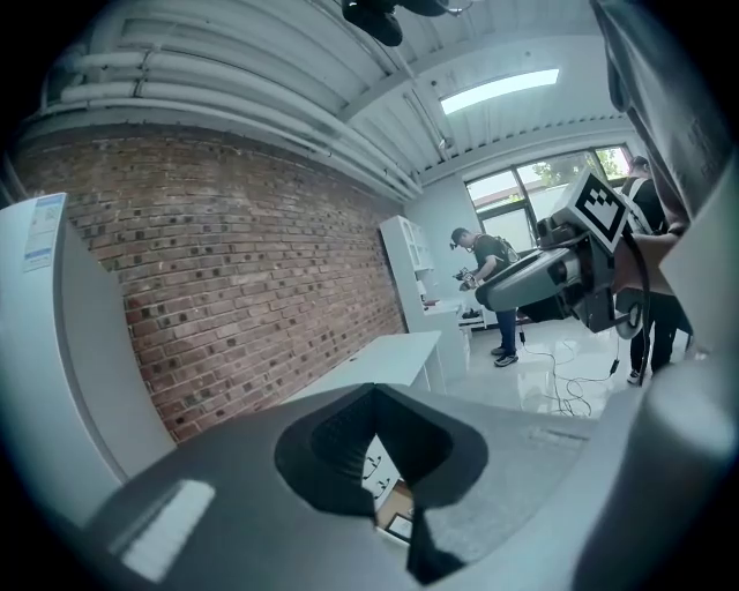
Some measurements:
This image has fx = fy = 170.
Is point 237,373 nearer the camera than point 355,308 is? Answer: yes
What's the distance to point 424,338 from the camera position? A rough figure will do. Answer: 1.3 m
what is distance between point 449,187 and point 237,373
A rough figure will do. Answer: 3.5 m
I need to know which is nearer the camera, point 498,172 or point 295,200. Answer: point 295,200
what is distance of point 449,187 to the camera
A rough figure will do. Answer: 2.5 m
